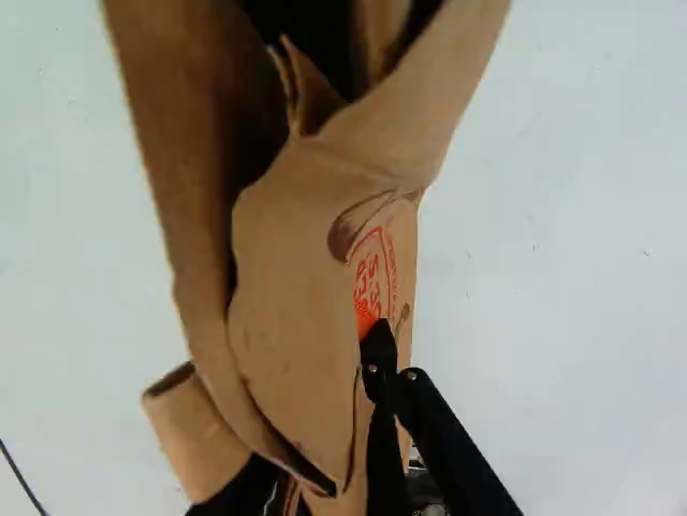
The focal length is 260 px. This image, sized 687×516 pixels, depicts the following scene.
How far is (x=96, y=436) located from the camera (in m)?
0.714

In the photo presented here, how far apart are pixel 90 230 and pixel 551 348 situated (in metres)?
1.153

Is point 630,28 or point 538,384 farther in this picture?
point 538,384

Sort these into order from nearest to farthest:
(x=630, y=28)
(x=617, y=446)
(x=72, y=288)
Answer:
1. (x=630, y=28)
2. (x=72, y=288)
3. (x=617, y=446)

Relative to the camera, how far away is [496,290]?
2.005 feet

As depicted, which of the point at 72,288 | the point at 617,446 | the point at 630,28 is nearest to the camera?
the point at 630,28

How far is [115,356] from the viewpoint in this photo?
655mm

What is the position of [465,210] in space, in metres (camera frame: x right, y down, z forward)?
(0.249, -0.129, 0.567)

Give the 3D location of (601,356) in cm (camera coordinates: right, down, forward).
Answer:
(64.3, 22.8, 64.8)

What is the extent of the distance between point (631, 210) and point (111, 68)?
45.45 inches

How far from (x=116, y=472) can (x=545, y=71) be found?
1.517 meters

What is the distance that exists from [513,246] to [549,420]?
0.511 metres

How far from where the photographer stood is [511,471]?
28.80 inches

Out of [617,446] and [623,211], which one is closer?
[623,211]

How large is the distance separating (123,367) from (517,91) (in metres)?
1.131

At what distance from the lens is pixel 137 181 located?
0.554m

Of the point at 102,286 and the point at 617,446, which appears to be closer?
the point at 102,286

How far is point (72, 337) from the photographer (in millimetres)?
644

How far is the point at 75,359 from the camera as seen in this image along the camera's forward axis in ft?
2.159

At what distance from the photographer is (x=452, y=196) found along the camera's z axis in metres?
0.560

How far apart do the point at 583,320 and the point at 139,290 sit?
1.094 meters

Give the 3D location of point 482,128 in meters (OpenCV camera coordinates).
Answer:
(0.268, -0.290, 0.527)

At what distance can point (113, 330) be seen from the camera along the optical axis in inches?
25.13
